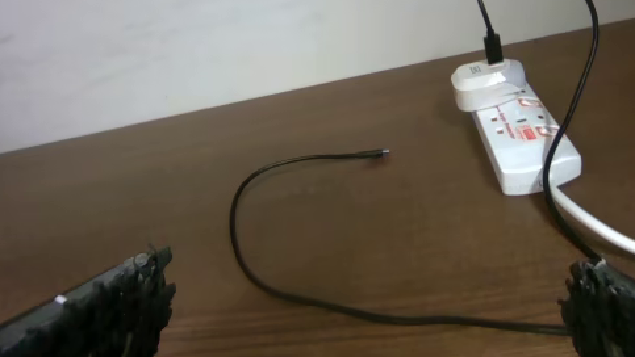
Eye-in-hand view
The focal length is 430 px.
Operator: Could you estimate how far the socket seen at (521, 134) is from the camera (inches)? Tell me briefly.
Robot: Roughly 14.5 inches from the viewpoint.
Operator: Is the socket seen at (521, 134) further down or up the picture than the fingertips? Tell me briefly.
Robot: In the picture, the socket seen at (521, 134) appears further up.
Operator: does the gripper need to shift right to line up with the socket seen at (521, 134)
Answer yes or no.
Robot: Yes
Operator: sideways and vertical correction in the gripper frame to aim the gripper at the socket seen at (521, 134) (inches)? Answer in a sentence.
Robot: The gripper should go 5.0 inches to the right and 3.6 inches down.
